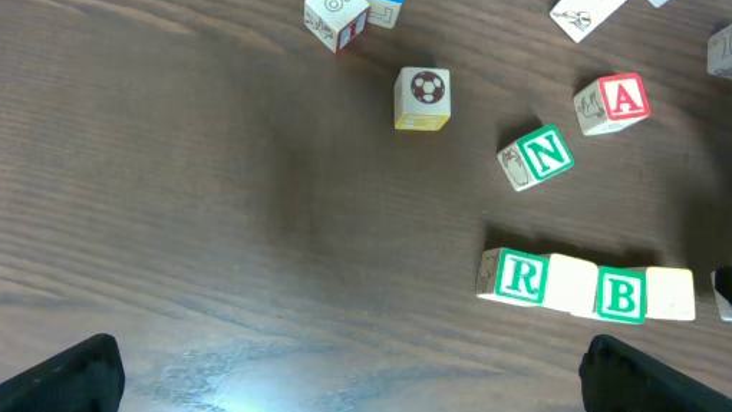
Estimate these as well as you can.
distance camera the point at (49, 349) -> Around 26.1 centimetres
what is distance of the point at (498, 254) to the camera -> Around 28.0 centimetres
Checking: how far is the point at (359, 68) from my camera right now? -> Around 31.4 centimetres
